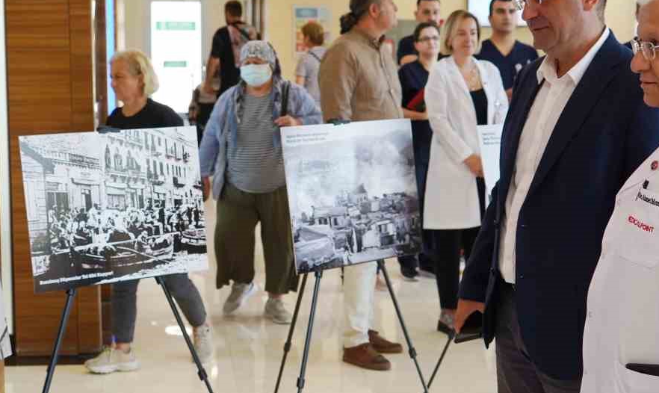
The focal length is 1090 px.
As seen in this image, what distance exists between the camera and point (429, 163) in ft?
22.6

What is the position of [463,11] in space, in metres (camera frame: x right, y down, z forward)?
(0.82, -1.14, 6.83)

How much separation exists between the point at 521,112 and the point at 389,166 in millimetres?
1816

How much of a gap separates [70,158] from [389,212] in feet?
4.84

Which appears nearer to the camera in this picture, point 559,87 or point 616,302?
point 616,302

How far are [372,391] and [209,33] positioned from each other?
2097 cm

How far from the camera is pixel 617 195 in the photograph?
2.40 meters

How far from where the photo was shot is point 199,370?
13.2 ft

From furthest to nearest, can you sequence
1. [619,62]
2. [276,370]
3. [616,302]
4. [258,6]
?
[258,6], [276,370], [619,62], [616,302]

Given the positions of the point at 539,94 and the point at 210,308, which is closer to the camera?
the point at 539,94

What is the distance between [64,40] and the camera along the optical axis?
555 centimetres

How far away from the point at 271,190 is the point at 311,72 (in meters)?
2.92

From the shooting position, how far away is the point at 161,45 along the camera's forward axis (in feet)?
84.3

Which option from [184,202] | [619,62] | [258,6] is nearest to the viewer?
[619,62]

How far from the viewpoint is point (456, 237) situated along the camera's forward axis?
6.54 meters

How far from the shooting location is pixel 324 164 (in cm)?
450

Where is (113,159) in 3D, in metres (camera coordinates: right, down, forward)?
(-0.82, -0.14, 4.11)

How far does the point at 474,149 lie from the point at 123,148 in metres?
2.62

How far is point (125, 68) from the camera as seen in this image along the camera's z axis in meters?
5.75

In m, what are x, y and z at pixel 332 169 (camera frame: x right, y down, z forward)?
(0.01, -0.11, 4.53)

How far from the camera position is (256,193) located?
6507 mm

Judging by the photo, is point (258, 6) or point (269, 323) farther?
point (258, 6)

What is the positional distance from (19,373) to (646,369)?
4097mm
